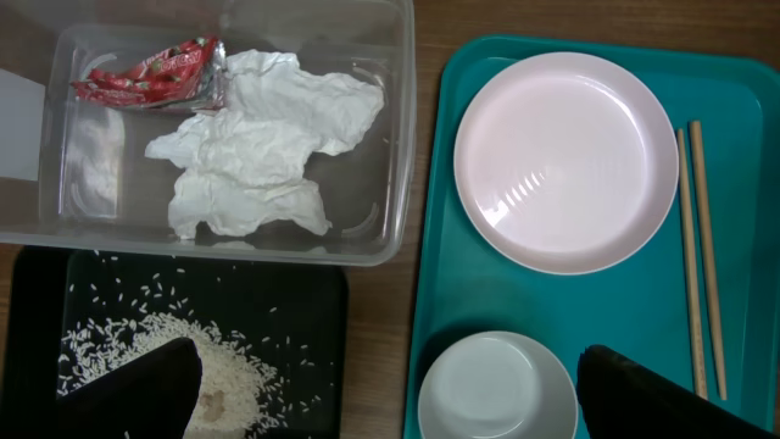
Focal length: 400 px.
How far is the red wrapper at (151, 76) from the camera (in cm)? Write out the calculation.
Physical span ≈ 12.6 cm
Edge pixels: (73, 82), (220, 72)
Apparent span = √((220 − 73)² + (82 − 72)²) = 147 px
Depth = focal length × physical span ÷ apparent span = 400 × 12.6 ÷ 147 = 34.3 cm
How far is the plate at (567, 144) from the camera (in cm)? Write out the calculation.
Physical span ≈ 18.7 cm
Edge pixels: (455, 163), (677, 163)
Apparent span = 677 − 455 = 222 px
Depth = focal length × physical span ÷ apparent span = 400 × 18.7 ÷ 222 = 33.7 cm
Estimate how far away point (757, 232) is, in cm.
34.4
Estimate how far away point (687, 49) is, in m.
0.354
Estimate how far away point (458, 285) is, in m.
0.348
